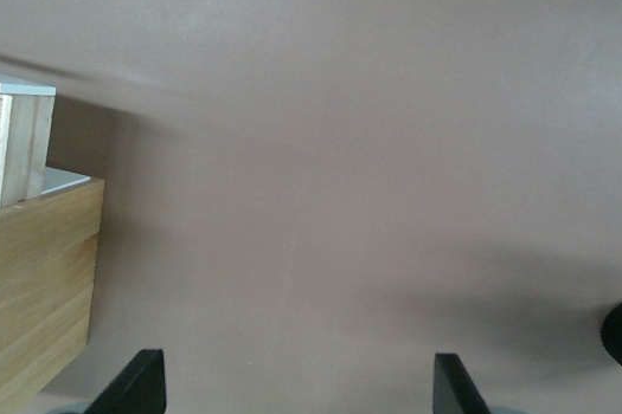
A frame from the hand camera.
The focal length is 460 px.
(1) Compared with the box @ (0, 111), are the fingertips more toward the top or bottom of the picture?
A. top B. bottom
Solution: B.
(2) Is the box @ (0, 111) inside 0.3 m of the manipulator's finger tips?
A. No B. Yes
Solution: A.
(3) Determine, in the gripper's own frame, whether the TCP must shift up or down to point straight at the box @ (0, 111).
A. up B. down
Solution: A.
